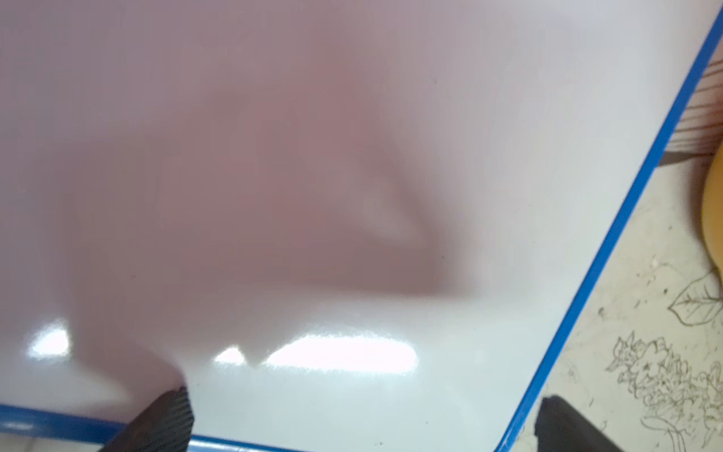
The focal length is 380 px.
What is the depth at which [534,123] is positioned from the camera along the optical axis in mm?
113

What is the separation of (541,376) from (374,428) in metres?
0.07

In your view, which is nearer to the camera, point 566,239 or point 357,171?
point 357,171

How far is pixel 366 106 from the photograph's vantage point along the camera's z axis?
3.80 inches

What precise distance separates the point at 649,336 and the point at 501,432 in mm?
76

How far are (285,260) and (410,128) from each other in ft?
0.15

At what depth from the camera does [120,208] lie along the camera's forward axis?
3.38 inches

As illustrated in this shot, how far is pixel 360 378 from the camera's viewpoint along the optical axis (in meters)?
0.12

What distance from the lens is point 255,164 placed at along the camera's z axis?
0.09m

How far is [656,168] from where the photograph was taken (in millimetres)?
138

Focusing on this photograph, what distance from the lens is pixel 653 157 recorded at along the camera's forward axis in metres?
0.14

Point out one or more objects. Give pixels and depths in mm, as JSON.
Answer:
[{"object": "thin blue-rimmed white whiteboard", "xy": [308, 101], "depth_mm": 92}]

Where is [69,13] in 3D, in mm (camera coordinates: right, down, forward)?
(-57, -39, 73)

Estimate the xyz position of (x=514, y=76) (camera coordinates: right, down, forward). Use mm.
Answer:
(43, -40, 106)

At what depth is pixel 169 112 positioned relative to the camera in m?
0.08

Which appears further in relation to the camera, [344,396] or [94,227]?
[344,396]

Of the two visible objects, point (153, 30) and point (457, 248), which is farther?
point (457, 248)
